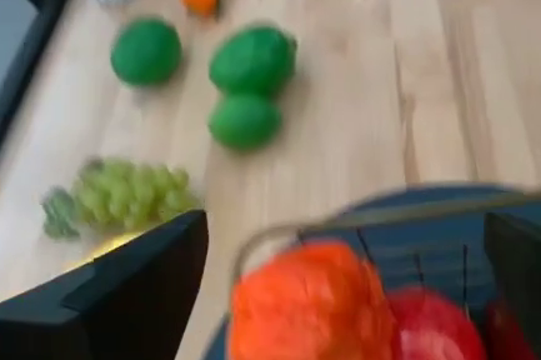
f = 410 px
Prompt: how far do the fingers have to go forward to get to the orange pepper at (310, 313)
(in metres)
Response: 0.030 m

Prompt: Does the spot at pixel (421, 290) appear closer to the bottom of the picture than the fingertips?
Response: yes

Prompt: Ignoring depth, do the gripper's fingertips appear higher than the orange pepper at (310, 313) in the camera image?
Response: yes

